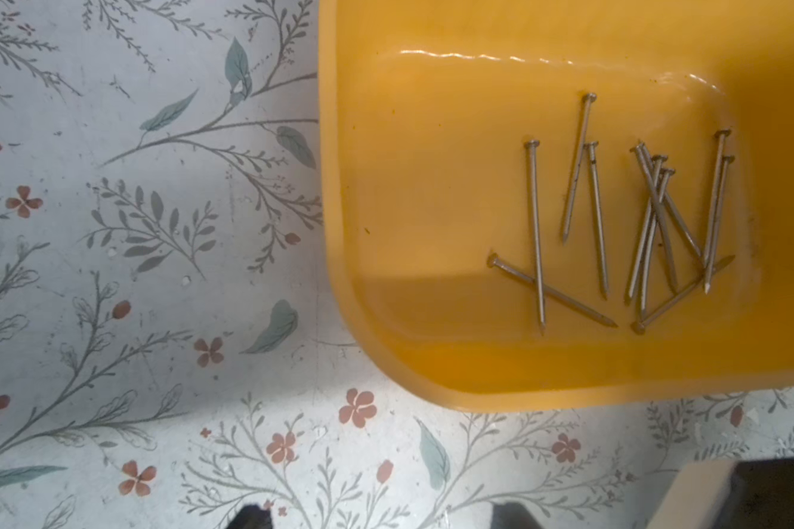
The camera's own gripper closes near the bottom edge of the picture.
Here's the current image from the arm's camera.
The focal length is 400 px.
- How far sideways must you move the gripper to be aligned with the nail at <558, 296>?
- Right by 3.5 inches
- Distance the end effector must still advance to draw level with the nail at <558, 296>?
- ~4.4 inches
